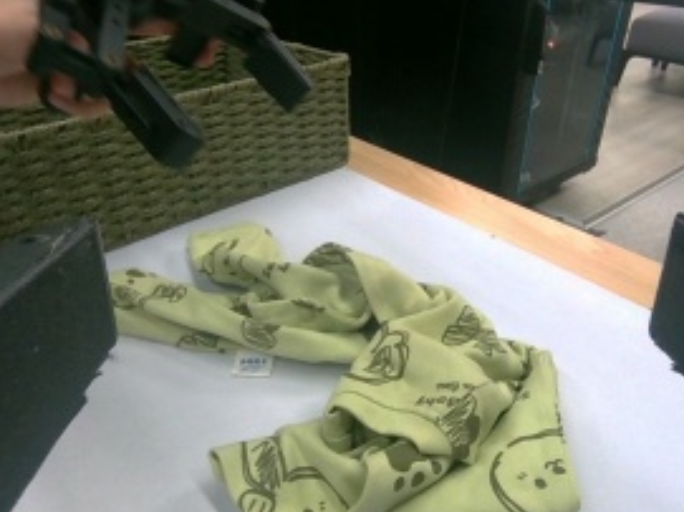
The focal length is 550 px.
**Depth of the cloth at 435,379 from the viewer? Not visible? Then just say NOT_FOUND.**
about 273 millimeters

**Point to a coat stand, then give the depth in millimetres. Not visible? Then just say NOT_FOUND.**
NOT_FOUND

